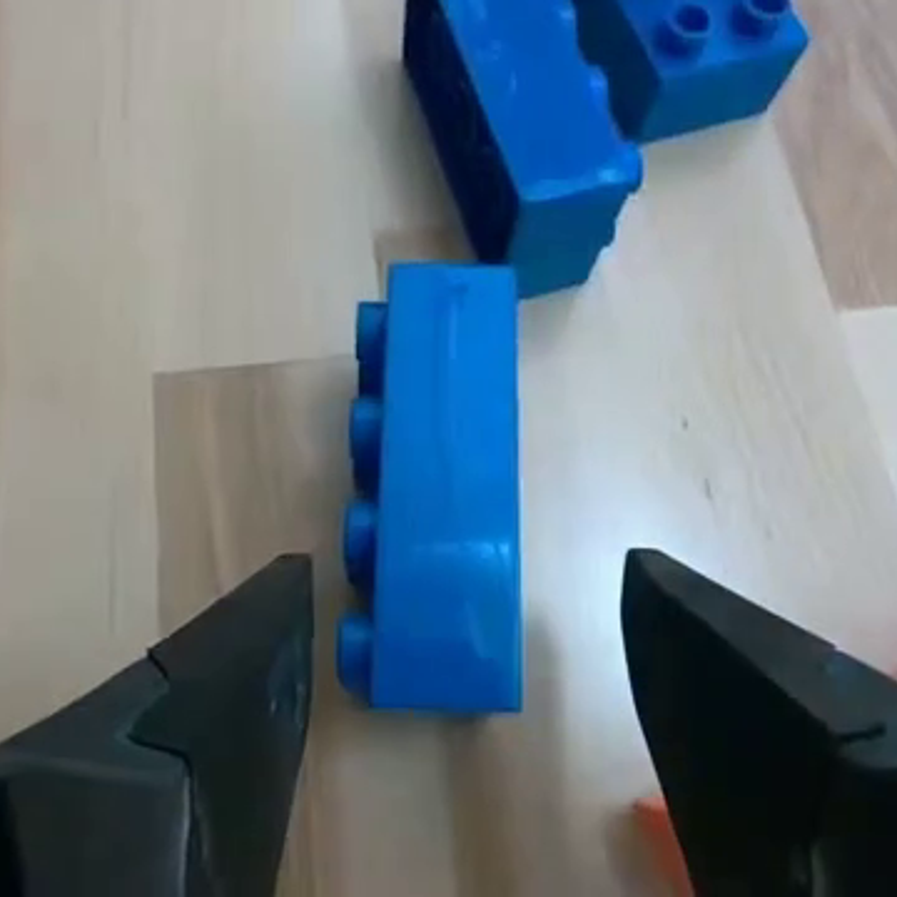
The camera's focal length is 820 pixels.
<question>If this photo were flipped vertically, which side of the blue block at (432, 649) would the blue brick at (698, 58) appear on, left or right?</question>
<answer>right</answer>
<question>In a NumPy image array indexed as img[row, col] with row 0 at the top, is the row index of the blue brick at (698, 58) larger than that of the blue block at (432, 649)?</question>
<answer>no</answer>
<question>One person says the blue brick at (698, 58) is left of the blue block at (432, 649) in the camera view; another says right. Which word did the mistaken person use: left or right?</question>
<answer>left</answer>
